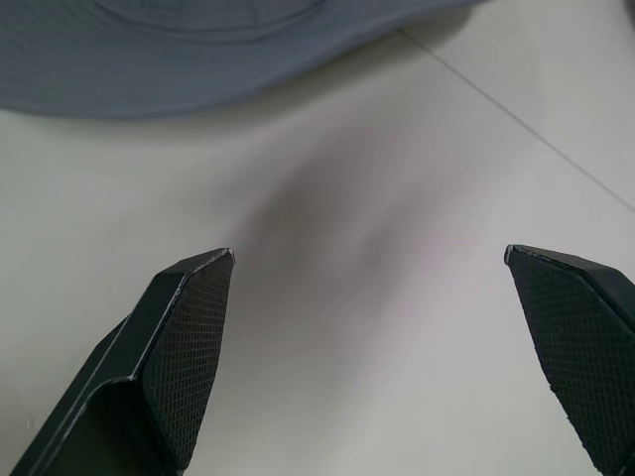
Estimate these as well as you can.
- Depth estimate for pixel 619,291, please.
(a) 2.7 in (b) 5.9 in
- (a)
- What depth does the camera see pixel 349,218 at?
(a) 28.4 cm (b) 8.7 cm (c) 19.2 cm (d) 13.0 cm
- (c)
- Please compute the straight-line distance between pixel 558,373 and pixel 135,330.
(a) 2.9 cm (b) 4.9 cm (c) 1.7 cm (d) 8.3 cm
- (d)
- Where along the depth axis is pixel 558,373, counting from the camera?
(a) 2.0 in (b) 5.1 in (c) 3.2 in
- (c)
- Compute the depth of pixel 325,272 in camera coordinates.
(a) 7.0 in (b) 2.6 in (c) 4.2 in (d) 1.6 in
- (a)
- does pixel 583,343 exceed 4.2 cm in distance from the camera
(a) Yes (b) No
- (a)
